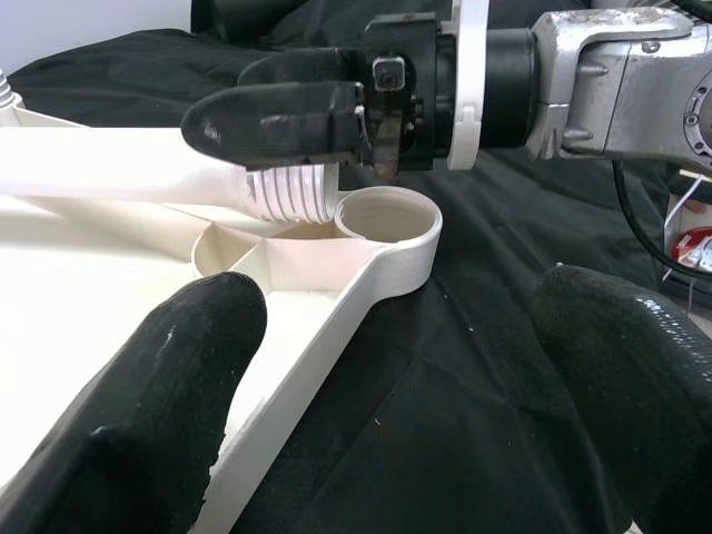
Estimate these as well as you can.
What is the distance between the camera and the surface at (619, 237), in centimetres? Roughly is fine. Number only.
28
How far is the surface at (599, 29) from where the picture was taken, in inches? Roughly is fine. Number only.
6
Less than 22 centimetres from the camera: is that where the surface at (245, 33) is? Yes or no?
No.
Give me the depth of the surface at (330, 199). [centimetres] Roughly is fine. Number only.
19
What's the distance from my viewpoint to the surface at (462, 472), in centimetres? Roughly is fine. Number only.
16
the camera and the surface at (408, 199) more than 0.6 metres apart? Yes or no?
No.
